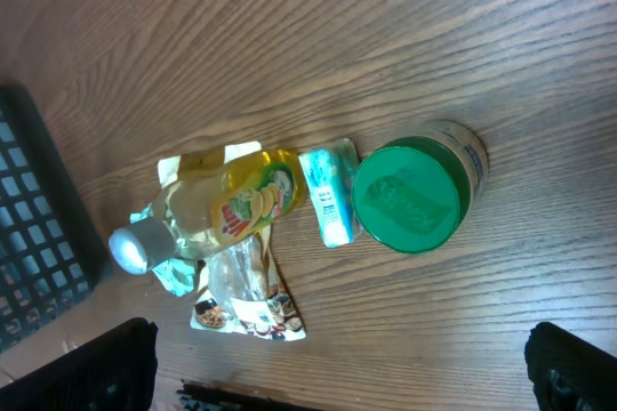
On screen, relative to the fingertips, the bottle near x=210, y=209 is higher.
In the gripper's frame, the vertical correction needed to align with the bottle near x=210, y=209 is 38 mm down.
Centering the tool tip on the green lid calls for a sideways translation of 33 mm to the right.
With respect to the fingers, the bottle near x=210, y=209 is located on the left.
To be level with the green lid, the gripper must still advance 120 mm.
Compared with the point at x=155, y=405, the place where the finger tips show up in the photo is higher.
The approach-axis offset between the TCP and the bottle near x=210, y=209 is 158 mm.
